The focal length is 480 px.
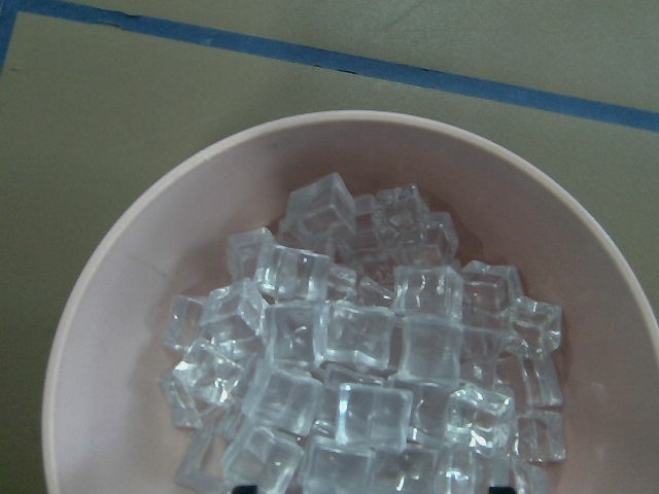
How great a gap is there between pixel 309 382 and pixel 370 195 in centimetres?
8.2

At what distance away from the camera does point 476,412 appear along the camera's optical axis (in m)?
0.188

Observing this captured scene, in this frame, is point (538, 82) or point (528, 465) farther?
point (538, 82)

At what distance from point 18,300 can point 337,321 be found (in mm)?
182

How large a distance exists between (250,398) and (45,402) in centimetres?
7.1

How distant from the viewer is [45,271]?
25.6 centimetres

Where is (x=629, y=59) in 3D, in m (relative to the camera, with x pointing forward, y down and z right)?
(0.254, -0.100, 0.160)

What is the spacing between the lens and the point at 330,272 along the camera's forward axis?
7.90 inches

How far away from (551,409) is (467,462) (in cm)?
4.3

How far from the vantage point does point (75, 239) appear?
257mm

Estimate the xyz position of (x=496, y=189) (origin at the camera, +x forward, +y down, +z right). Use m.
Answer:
(0.170, -0.020, 0.059)

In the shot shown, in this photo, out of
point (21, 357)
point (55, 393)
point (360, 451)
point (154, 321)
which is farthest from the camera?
point (21, 357)

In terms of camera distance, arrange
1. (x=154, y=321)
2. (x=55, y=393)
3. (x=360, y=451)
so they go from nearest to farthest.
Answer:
(x=55, y=393)
(x=360, y=451)
(x=154, y=321)

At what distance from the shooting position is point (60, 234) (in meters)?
0.257

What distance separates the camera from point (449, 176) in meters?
0.180

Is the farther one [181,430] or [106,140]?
[106,140]

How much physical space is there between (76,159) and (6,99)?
5.3cm

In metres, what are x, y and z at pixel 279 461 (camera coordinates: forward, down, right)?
(0.184, 0.084, -0.020)

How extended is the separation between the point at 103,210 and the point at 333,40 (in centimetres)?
15.5

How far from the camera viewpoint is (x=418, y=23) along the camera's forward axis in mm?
258

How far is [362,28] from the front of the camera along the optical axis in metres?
0.259

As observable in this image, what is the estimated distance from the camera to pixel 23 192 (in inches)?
10.18

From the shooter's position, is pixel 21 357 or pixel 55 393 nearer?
pixel 55 393
